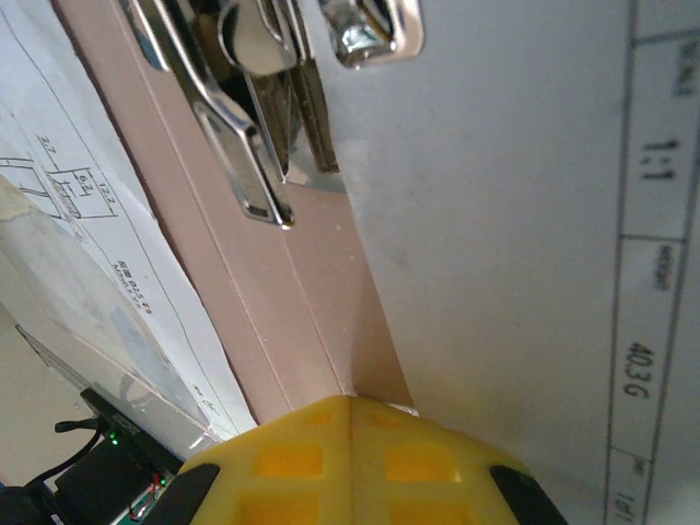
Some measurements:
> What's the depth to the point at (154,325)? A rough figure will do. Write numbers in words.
six inches
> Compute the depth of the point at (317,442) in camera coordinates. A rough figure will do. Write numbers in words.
three inches
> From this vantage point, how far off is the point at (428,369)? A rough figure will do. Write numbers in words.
three inches
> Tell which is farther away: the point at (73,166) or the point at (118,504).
the point at (118,504)
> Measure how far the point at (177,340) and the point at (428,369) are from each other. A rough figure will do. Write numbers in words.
four inches
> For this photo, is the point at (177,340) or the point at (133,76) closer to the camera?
the point at (133,76)
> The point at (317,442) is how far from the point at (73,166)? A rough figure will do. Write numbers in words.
four inches
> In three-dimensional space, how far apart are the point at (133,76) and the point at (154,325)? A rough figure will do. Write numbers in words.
four inches
